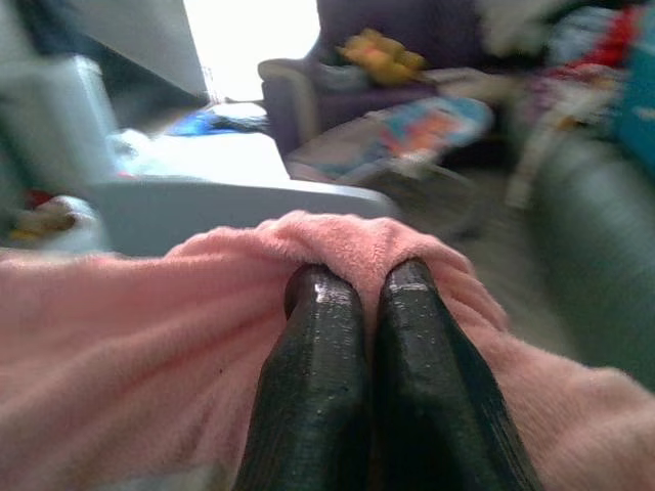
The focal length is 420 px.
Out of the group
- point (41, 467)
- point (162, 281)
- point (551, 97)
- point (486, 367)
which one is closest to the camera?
point (486, 367)

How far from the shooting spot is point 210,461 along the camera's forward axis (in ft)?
0.277

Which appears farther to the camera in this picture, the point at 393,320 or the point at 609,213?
the point at 609,213

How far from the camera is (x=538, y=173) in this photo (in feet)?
3.353

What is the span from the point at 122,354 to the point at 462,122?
1338mm

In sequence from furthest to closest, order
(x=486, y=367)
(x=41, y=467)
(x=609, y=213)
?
(x=609, y=213) → (x=41, y=467) → (x=486, y=367)

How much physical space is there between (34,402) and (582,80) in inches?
47.81

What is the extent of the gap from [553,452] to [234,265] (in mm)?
77

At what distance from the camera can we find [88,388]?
0.092 meters

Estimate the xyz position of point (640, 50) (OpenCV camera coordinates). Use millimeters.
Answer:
(592, -371, 809)

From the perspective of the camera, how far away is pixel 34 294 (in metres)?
0.118

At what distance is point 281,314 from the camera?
0.335ft

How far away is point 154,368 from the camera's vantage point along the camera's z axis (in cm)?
9.7

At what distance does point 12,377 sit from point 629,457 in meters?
0.132

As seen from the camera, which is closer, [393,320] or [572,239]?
[393,320]

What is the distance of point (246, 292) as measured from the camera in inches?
4.09

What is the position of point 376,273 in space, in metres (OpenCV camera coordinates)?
(0.008, 0.006, 0.079)

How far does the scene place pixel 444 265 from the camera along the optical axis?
104 mm

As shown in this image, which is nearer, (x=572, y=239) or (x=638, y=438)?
(x=638, y=438)

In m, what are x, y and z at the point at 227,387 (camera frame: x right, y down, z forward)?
(-0.024, 0.033, 0.094)

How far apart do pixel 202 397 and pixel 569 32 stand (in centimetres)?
136.2

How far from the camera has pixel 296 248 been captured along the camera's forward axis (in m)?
0.091

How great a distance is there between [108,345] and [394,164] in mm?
1147
